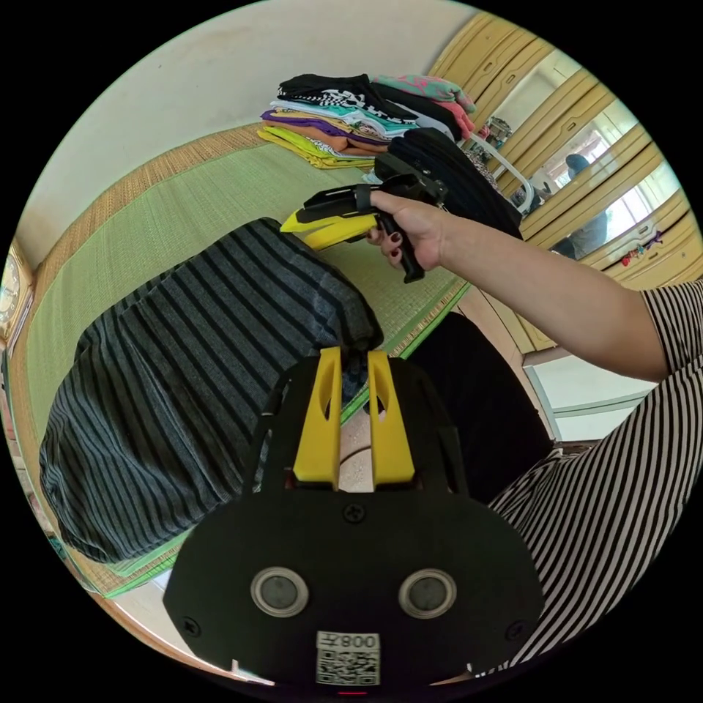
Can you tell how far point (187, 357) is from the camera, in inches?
10.4 inches

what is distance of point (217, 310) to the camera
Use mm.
293 millimetres

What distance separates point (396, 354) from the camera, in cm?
41.1 centimetres

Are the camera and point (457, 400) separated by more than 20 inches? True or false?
False

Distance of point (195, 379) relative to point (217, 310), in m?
0.119 metres

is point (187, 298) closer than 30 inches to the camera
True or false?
True

